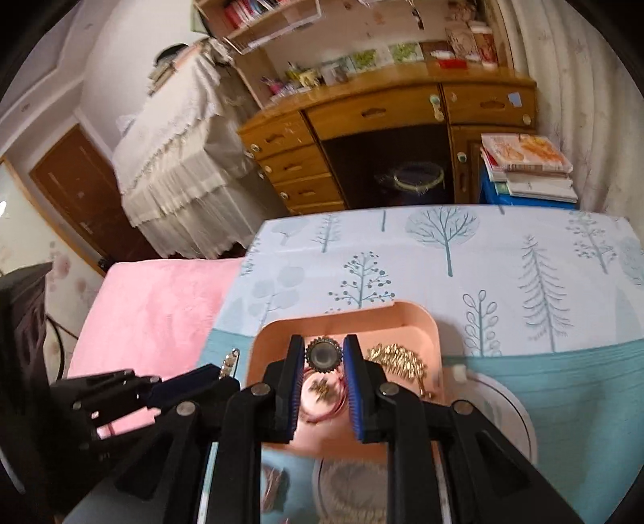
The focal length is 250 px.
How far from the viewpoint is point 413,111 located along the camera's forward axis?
24.87 inches

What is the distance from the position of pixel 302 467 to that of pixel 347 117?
93.1cm

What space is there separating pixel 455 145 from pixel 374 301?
0.753 metres

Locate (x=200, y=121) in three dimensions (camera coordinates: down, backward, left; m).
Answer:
(-0.737, -0.883, 0.577)

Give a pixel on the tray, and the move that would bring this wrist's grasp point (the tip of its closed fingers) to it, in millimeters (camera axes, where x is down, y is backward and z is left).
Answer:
(419, 319), offset (-1, -72, -83)

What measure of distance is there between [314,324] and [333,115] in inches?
31.55

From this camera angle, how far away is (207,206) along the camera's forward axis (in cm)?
123.9

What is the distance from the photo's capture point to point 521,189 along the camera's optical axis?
44.1 centimetres

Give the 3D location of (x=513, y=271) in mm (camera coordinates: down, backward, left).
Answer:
(-6, -208, -205)

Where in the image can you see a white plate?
(519,419)

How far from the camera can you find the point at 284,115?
2.568ft

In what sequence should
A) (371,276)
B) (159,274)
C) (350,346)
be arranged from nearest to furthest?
(350,346), (371,276), (159,274)

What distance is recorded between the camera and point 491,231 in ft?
0.804

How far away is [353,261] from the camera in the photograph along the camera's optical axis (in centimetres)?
30.5

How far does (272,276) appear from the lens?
0.350 metres

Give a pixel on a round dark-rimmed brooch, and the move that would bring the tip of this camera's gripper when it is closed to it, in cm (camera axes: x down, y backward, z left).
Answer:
(323, 355), offset (0.5, 0.3, 0.1)

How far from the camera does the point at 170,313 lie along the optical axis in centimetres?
63.5

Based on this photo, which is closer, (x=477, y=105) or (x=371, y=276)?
(x=371, y=276)

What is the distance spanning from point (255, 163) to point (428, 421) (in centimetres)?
128.4

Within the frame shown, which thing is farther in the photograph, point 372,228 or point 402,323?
point 372,228
